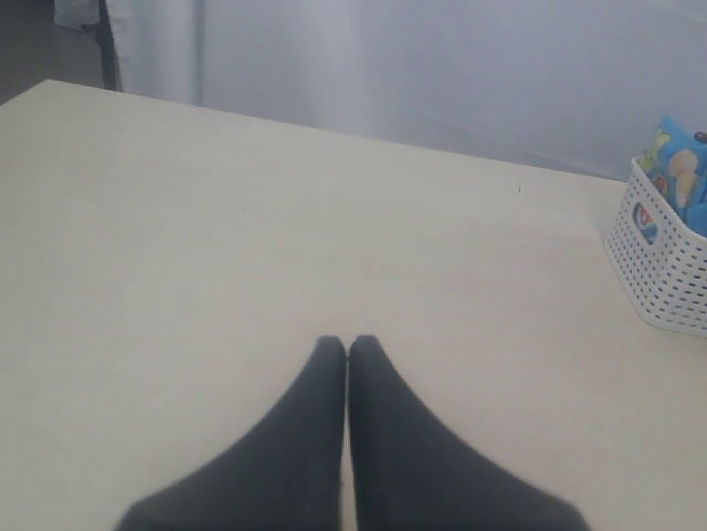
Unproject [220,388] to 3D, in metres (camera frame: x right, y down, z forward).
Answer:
(-0.082, 0.093, 0.344)

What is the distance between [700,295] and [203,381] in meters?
0.395

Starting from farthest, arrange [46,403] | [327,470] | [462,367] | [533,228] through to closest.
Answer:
1. [533,228]
2. [462,367]
3. [46,403]
4. [327,470]

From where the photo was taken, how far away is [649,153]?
525mm

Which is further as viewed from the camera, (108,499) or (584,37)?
(584,37)

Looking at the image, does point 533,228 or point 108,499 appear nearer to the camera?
point 108,499

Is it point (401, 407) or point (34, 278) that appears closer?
point (401, 407)

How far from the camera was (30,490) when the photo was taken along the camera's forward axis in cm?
27.5

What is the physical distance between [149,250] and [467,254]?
0.937ft

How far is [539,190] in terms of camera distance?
65.9 centimetres

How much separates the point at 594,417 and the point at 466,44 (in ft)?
1.973

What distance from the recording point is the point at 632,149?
0.855 meters

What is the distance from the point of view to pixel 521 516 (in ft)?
0.169

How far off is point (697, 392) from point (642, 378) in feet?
0.135

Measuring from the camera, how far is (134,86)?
930 mm

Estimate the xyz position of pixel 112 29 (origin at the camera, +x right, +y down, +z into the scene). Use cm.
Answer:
(-38.4, -34.0, 88.3)

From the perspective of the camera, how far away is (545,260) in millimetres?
534

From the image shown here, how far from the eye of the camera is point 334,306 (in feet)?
1.397

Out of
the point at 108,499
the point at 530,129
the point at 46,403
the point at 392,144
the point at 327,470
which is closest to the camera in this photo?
the point at 327,470

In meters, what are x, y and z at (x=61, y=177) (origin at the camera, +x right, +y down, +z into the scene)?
(-0.272, -0.059, 0.516)

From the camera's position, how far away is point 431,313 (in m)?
0.439

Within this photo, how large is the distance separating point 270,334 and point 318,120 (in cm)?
58.2
